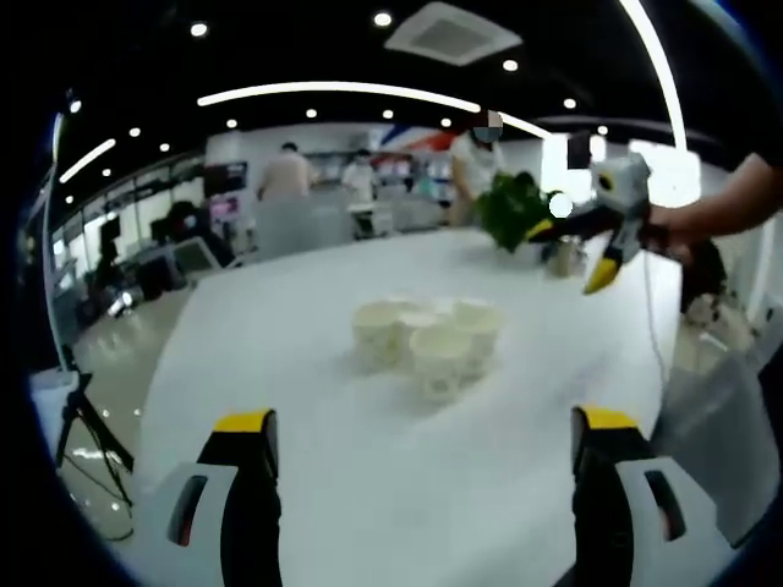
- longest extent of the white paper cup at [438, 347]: 9.8 cm
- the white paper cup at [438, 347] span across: 5.9 cm
